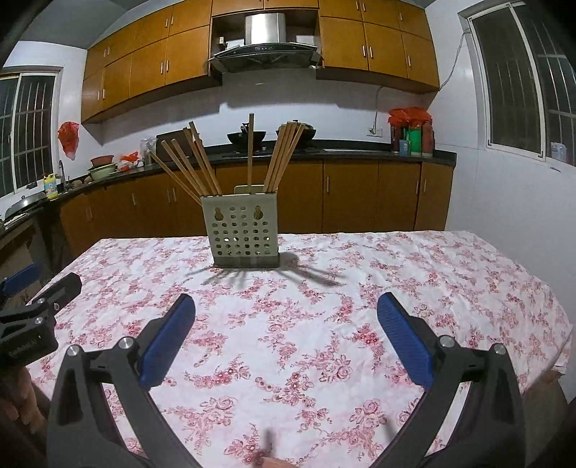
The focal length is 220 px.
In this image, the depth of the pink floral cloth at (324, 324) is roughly 27.9 centimetres.
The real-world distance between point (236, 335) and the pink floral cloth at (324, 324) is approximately 11.7 centimetres.
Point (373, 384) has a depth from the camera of 18.5 centimetres.
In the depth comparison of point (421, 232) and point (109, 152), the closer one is point (421, 232).
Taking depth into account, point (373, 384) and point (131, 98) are 240.7 centimetres apart.
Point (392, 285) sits 34.4 centimetres from the camera.
